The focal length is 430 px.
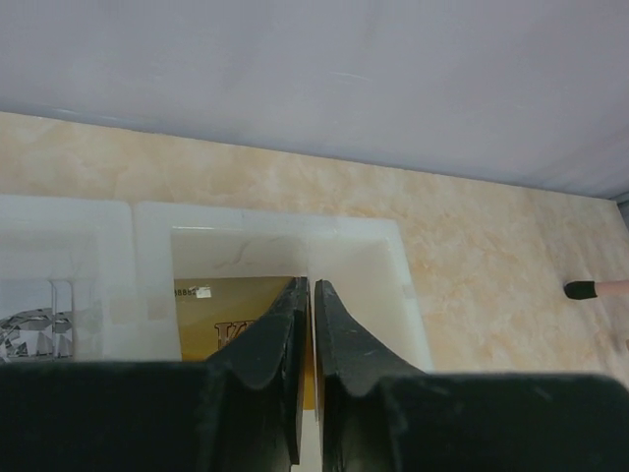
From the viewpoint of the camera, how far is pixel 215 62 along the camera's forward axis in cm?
20.5

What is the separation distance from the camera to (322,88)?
245 millimetres

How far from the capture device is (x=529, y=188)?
487 mm

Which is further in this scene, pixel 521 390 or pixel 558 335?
pixel 558 335

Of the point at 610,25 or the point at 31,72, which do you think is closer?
the point at 31,72

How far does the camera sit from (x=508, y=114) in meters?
0.331

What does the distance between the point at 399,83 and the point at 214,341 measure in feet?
0.605

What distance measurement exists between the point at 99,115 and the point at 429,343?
0.833 ft

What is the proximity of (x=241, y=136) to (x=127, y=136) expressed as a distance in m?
0.070

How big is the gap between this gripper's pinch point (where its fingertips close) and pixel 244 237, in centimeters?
3.2

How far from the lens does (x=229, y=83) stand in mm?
221

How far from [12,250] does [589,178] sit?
1.994ft

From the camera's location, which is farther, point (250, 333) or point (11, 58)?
point (11, 58)

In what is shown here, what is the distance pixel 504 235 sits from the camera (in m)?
0.418

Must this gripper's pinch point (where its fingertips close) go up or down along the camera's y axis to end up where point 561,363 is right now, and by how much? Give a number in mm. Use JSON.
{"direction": "down", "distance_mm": 99}

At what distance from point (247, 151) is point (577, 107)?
278 mm

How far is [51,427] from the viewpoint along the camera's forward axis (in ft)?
0.100

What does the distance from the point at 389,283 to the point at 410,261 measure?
0.136 m

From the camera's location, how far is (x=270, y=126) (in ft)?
0.877

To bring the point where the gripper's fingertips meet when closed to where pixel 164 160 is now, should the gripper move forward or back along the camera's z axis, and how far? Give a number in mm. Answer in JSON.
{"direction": "forward", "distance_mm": 84}

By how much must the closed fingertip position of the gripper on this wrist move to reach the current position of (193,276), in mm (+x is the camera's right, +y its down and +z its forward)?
(-49, -2, 30)

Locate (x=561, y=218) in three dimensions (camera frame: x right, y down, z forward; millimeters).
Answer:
(295, -21, 509)

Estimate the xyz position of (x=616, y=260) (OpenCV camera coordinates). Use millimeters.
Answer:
(401, 32, 564)

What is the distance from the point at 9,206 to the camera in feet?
0.368

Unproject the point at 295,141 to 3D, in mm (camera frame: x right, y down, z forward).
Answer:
(-13, -64, 289)

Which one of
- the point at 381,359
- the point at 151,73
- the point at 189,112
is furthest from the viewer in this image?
the point at 189,112

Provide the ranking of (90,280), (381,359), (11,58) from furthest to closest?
(11,58) > (90,280) > (381,359)
